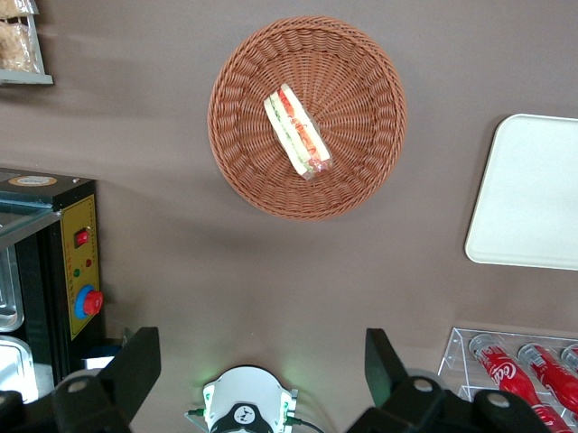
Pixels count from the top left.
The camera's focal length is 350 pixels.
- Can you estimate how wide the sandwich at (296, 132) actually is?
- About 5.2 cm, judging by the image.
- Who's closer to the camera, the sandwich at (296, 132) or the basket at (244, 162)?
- That's the sandwich.
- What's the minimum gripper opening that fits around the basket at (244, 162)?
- Just about 29.1 cm.
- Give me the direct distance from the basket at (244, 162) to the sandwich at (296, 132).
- 12.3 cm
